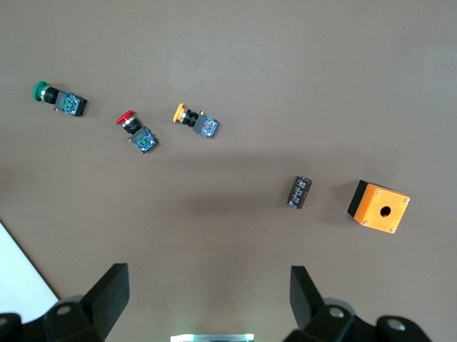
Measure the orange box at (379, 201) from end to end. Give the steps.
Physical span ≈ 8.1 cm
Edge pixels: (369, 227), (385, 187)
Span in pixels = √((385 - 369)² + (227 - 187)²) = 43 px
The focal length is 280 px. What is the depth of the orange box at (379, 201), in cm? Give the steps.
Distance from the camera = focal length × physical span / span in pixels = 280 × 8.1 / 43 = 52.7 cm
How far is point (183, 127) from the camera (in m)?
0.529
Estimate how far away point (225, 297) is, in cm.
62.1
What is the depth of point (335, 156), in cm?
55.1
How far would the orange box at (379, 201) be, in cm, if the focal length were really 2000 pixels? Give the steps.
Distance from the camera = focal length × physical span / span in pixels = 2000 × 8.1 / 43 = 376.7 cm
